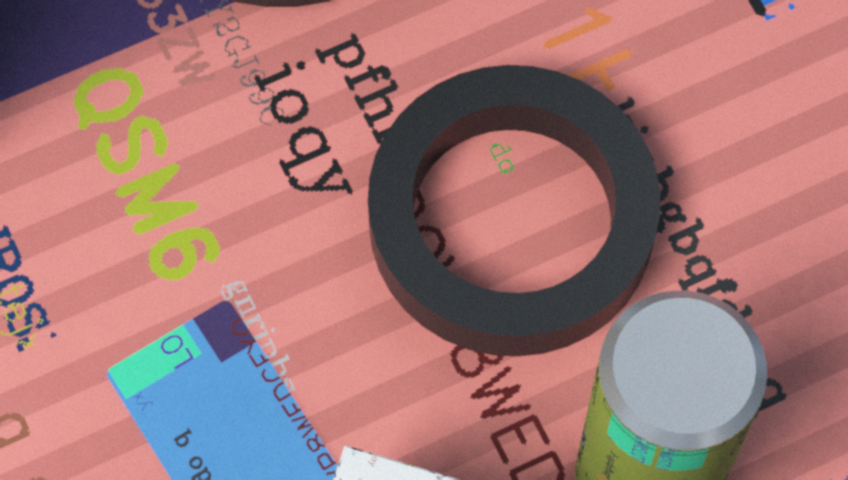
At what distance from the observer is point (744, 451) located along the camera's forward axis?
0.87 m

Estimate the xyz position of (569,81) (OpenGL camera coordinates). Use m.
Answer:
(0.055, 0.060, -0.896)

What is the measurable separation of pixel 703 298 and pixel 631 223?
0.13m

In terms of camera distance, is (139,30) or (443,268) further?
(139,30)

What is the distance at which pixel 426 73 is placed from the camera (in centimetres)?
92.4

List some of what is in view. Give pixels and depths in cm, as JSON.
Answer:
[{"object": "can", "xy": [672, 391], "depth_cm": 73.6}]

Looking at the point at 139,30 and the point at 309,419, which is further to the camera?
the point at 139,30

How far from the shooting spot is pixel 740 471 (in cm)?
86.6

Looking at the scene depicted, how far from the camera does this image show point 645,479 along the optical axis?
77.2cm

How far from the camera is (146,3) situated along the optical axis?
0.94 meters

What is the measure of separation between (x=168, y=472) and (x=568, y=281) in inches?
6.41

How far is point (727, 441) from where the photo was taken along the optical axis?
738 mm

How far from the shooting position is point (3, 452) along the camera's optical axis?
868 millimetres

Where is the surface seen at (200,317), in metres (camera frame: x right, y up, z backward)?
(-0.084, -0.029, -0.886)

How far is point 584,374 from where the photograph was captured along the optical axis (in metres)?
0.88

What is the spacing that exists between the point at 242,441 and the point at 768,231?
0.22 m

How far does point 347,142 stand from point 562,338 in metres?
0.12

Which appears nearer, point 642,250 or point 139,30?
point 642,250
